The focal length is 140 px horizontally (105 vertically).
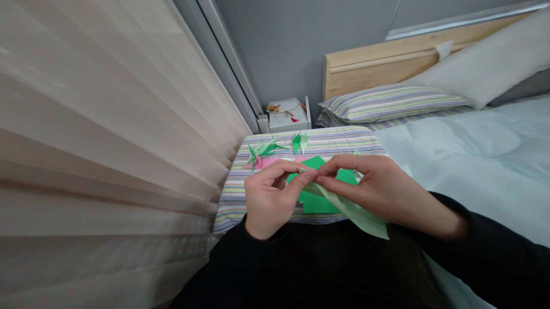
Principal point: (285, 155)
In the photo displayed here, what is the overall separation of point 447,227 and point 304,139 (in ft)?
1.36

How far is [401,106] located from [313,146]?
2.245 ft

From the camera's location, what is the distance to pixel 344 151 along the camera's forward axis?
452mm

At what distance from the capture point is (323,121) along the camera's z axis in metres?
1.25

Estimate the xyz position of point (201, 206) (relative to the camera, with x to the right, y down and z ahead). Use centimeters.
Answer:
(-20.5, 16.5, 33.3)

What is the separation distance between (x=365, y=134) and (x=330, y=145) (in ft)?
0.46

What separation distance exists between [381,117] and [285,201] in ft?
2.97

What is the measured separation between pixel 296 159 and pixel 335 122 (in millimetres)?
716

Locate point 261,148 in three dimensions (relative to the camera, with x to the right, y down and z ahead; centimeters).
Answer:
(-8.2, -3.6, 47.8)

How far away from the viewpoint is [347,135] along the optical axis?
1.649 ft

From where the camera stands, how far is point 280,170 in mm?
162

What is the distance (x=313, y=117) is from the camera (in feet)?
4.86

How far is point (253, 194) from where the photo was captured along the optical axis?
154 millimetres

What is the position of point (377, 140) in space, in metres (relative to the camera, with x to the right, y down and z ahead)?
(0.308, -0.070, 0.458)

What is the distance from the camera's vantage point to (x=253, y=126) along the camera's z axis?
93.1 cm

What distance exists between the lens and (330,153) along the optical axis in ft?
1.49

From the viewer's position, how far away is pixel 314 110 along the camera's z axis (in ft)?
4.49

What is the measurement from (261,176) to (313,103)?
1.32 meters
